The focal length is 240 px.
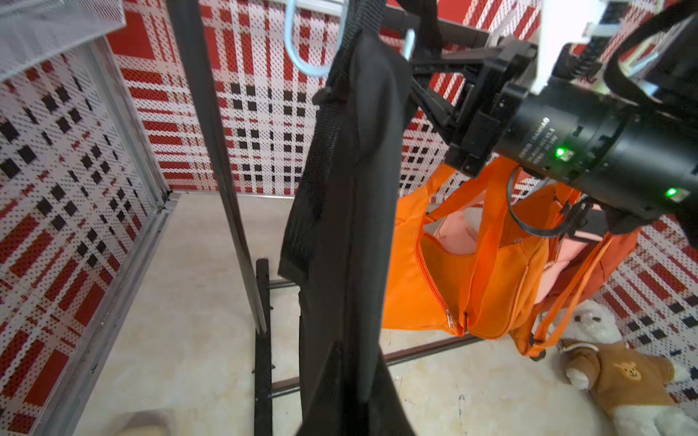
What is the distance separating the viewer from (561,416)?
1.577 feet

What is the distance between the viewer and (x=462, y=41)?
0.487m

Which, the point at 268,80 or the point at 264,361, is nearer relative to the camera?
the point at 264,361

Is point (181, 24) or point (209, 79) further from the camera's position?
point (209, 79)

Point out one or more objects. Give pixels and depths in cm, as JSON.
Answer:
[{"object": "black motor", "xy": [559, 128], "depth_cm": 15.7}]

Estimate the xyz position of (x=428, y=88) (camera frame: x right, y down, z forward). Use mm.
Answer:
(66, -105, 217)

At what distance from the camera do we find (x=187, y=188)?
69.5 cm

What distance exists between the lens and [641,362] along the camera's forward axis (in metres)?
0.492

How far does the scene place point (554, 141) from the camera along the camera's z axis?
16.0 centimetres

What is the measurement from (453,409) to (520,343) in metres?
0.174

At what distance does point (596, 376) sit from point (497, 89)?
64.5cm

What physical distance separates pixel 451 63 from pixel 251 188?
67.0 cm

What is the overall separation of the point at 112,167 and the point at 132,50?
8.74 inches

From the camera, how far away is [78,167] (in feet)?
1.415

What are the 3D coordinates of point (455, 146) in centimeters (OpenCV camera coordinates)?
(7.7, -4.8, 18.5)

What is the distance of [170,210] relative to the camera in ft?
2.055

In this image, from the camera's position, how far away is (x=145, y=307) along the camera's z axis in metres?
0.462

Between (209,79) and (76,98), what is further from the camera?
(76,98)
